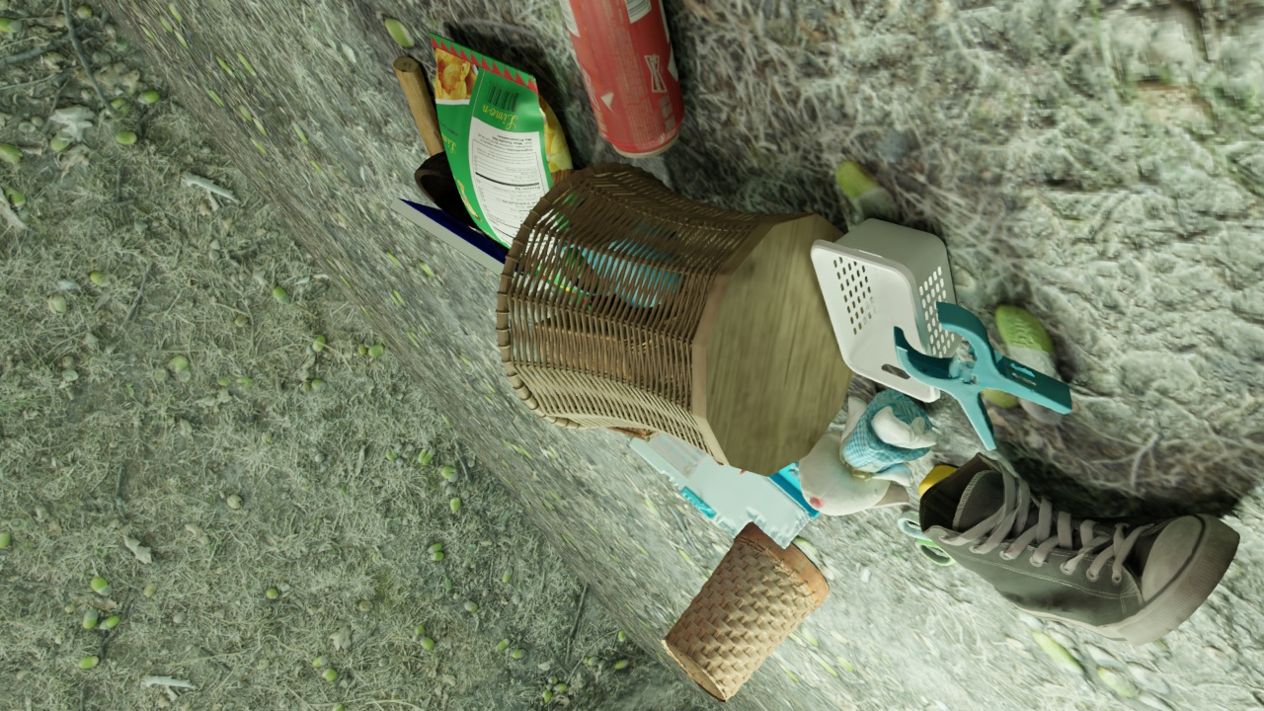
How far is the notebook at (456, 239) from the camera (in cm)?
107.1
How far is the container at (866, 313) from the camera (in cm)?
62.7
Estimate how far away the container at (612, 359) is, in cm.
96.2
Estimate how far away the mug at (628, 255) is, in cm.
85.0
